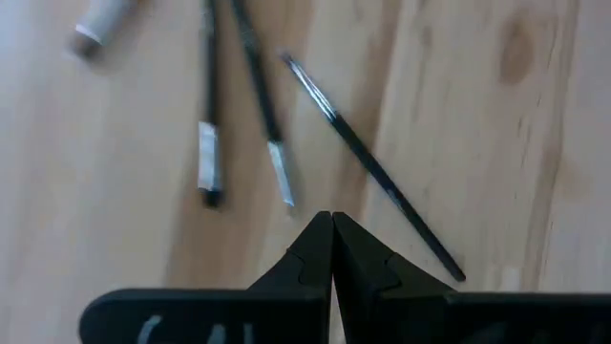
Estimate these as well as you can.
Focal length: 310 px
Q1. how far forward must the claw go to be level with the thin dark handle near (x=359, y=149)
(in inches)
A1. 2.0 in from the fingertips.

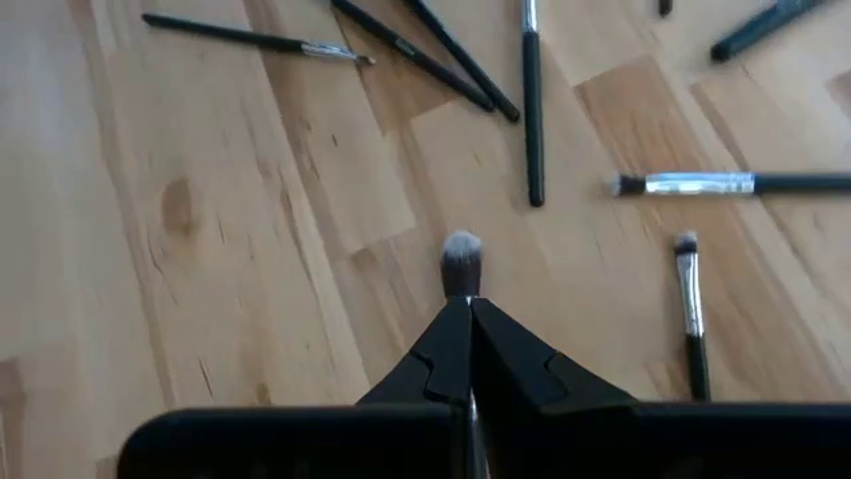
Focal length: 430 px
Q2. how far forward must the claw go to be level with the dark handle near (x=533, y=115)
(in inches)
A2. 4.0 in from the fingertips.

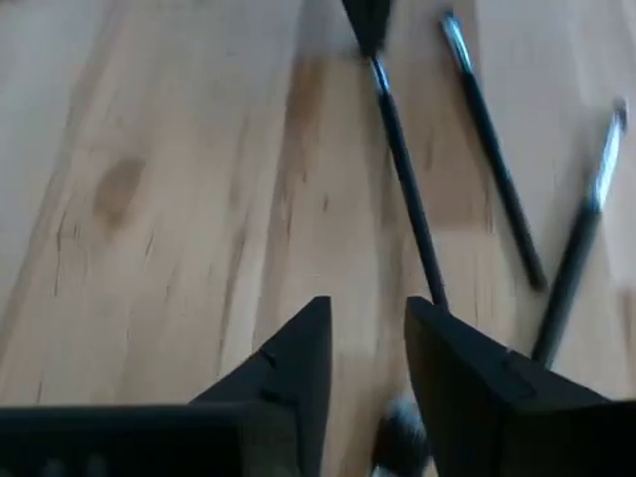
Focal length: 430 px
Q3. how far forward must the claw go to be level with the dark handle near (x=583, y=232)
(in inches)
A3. 2.2 in from the fingertips.

